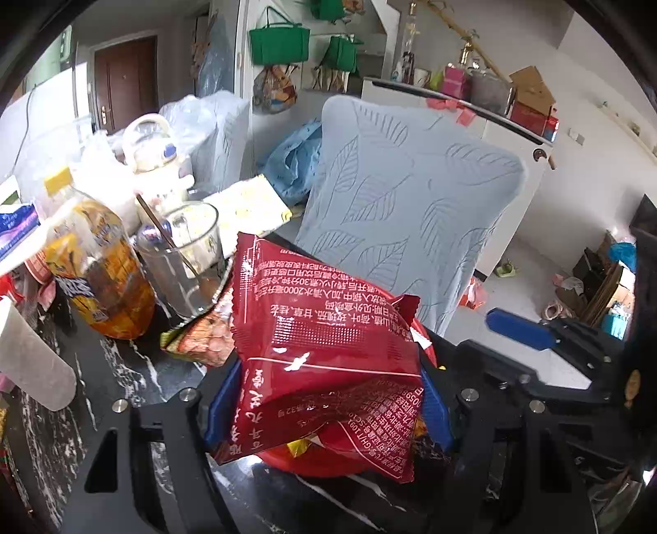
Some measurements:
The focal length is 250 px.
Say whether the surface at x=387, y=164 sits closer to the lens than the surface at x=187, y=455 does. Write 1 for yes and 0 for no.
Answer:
0
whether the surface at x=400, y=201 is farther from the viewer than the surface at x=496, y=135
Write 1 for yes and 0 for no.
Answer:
0
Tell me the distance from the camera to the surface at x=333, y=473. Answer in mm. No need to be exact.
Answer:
It's 122 millimetres away.
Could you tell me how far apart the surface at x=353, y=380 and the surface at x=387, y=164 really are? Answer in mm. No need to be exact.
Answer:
That's roughly 483 millimetres.
